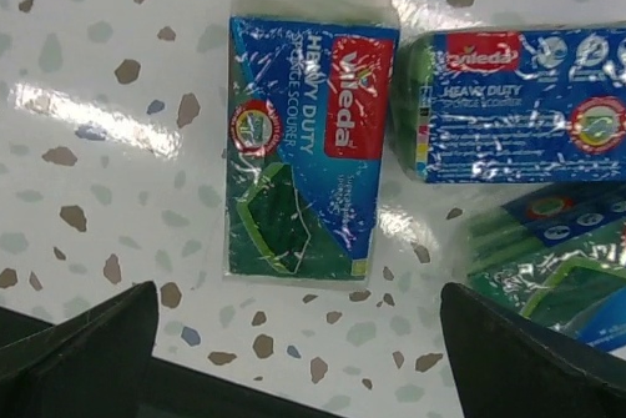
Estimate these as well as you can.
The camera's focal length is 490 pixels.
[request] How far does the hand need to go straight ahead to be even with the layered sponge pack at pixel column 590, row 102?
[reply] Approximately 91 millimeters.
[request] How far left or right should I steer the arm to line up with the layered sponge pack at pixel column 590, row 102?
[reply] About 122 millimeters to the right, I think.
